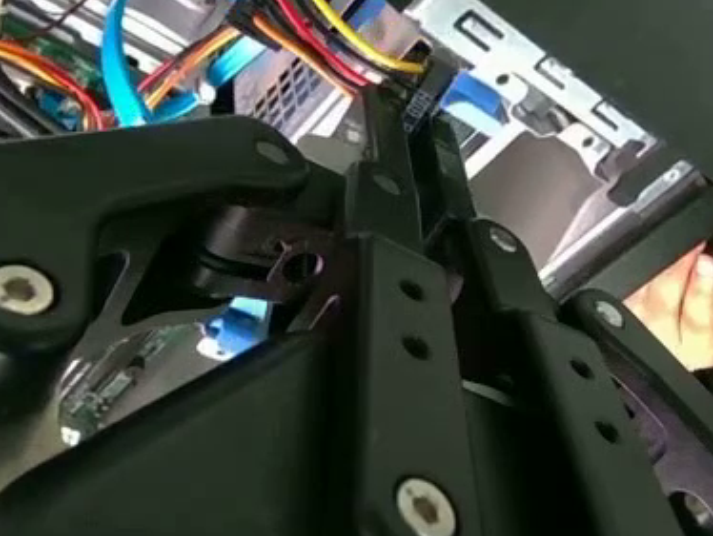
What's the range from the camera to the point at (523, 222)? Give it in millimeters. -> 266 millimeters.
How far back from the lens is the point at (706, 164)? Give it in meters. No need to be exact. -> 0.20 meters.
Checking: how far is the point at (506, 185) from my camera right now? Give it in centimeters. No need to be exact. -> 28 centimeters.
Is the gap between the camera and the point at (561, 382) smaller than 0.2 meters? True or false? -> True.
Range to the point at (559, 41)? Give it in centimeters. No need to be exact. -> 16 centimeters.
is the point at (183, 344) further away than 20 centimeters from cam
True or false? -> True.
